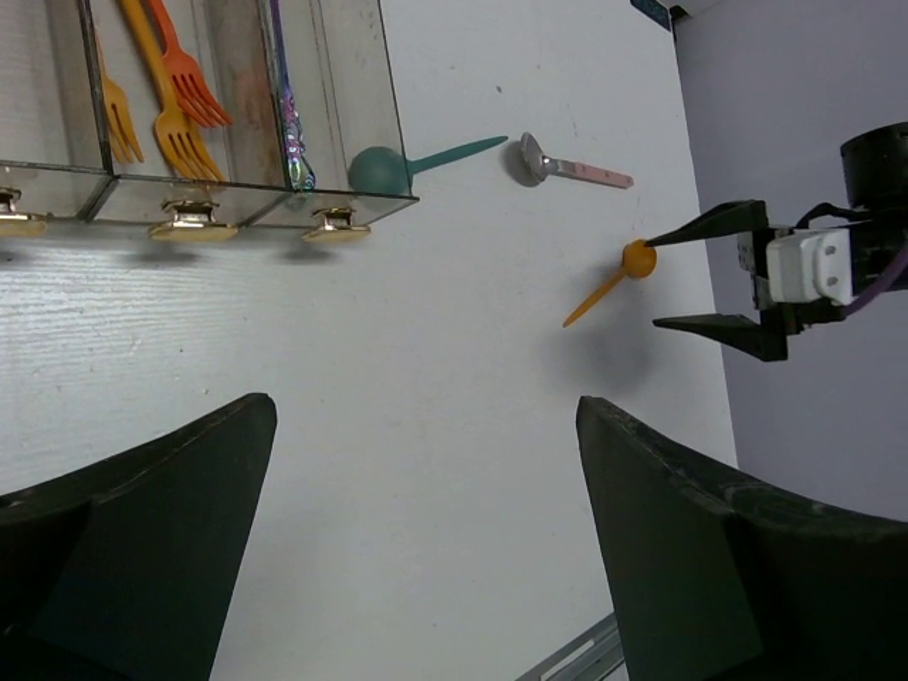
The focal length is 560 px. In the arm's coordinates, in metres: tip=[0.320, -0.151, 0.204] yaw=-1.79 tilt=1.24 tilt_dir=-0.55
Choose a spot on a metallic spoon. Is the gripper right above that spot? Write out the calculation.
Metallic spoon: at (544, 166)
Spot straight below the gripper: (184, 437)
Error right in the picture ≈ 0.276 m
Error up in the picture ≈ 0.253 m
Picture right, in the arm's axes = (cos(yaw), sin(yaw)) = (cos(-1.79), sin(-1.79)) = (-0.217, -0.976)
Picture up, in the arm's axes = (-sin(yaw), cos(yaw)) = (0.976, -0.217)
Move = error right × picture right + error up × picture up = 0.276 × (-0.217, -0.976) + 0.253 × (0.976, -0.217) = (0.187, -0.324) m
Target = tip + move = (0.320, -0.151) + (0.187, -0.324) = (0.507, -0.475) m
Distance to move = √(0.187² + (-0.324)²) = 0.374 m
Lined up (within 0.02 m)? 0.374 ≥ 0.02, so no
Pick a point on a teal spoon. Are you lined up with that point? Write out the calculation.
Teal spoon: at (379, 170)
Spot straight below the gripper: (184, 437)
Error right in the picture ≈ 0.085 m
Error up in the picture ≈ 0.166 m
Picture right, in the arm's axes = (cos(yaw), sin(yaw)) = (cos(-1.79), sin(-1.79)) = (-0.217, -0.976)
Picture up, in the arm's axes = (-sin(yaw), cos(yaw)) = (0.976, -0.217)
Move = error right × picture right + error up × picture up = 0.085 × (-0.217, -0.976) + 0.166 × (0.976, -0.217) = (0.144, -0.119) m
Target = tip + move = (0.320, -0.151) + (0.144, -0.119) = (0.464, -0.270) m
Distance to move = √(0.144² + (-0.119)²) = 0.187 m
Lined up (within 0.02 m)? 0.187 ≥ 0.02, so no
